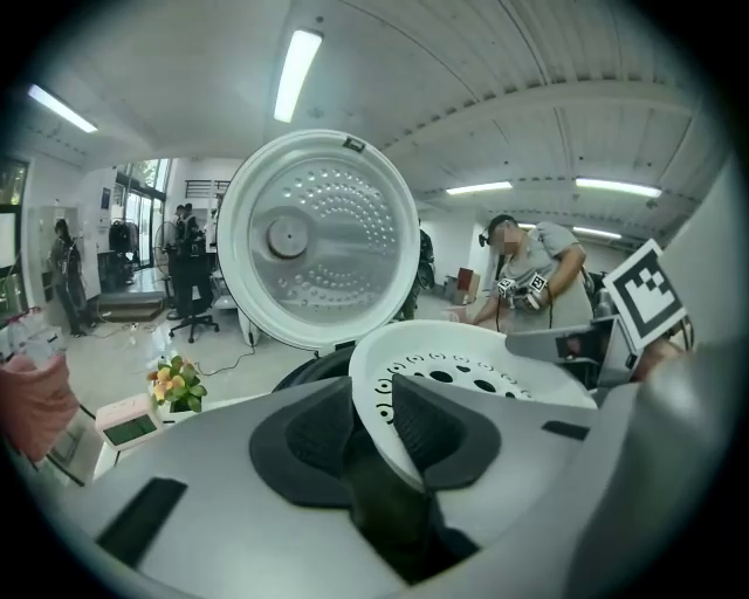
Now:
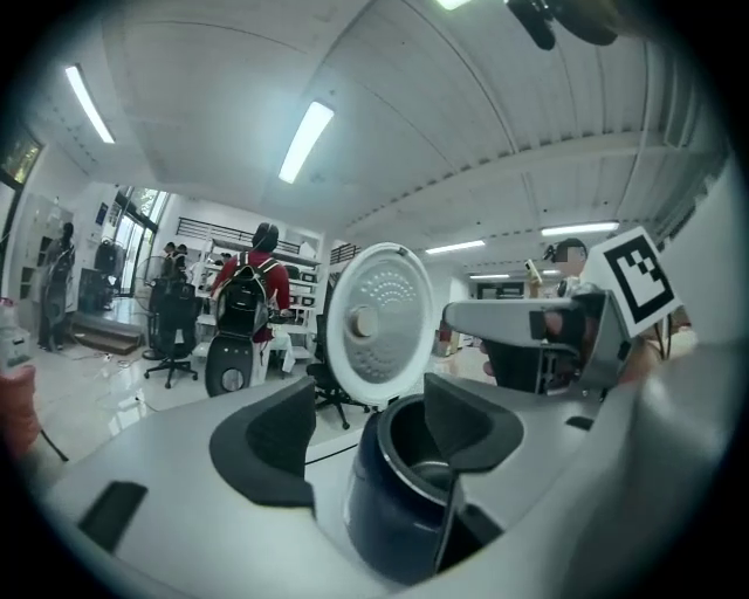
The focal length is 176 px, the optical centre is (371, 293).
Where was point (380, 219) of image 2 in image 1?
[394, 154]
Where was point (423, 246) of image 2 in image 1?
[443, 185]
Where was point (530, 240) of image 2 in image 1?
[563, 189]
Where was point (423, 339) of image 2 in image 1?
[401, 269]
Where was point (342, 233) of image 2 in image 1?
hidden
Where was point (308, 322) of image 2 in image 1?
hidden
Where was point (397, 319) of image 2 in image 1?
[350, 238]
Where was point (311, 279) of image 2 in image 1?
hidden
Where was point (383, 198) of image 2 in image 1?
[395, 130]
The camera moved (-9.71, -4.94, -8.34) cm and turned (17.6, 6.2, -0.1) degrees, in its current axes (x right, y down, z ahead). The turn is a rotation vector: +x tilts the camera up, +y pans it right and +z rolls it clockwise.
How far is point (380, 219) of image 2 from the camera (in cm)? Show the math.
In image 1: (394, 154)
Lens distortion: too large to triangulate
Depth ≈ 310.2 cm
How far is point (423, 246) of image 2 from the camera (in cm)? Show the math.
In image 1: (443, 185)
Lens distortion: too large to triangulate
Depth ≈ 449.9 cm
